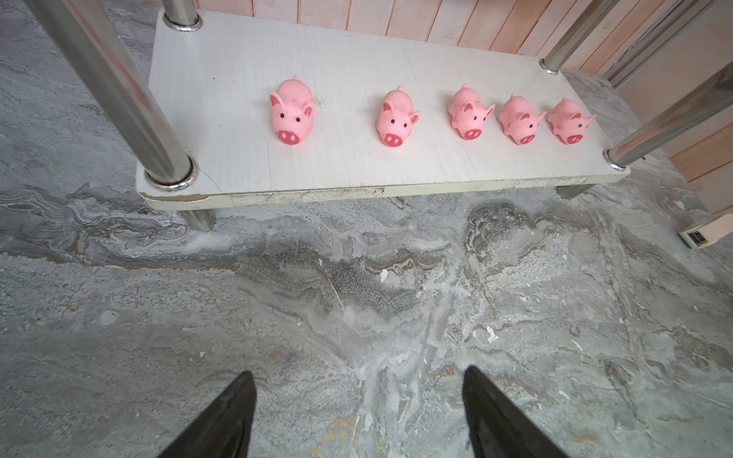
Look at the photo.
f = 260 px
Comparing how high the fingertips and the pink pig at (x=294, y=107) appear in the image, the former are lower.
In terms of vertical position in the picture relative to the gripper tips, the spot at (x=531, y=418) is further down.
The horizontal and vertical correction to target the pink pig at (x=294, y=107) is 4.8 cm to the left and 8.1 cm up.
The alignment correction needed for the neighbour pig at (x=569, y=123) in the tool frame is 22.9 cm to the right and 6.3 cm up.
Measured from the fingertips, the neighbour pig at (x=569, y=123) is 33.7 cm away.
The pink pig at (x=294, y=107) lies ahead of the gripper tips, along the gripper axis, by 14.2 cm.
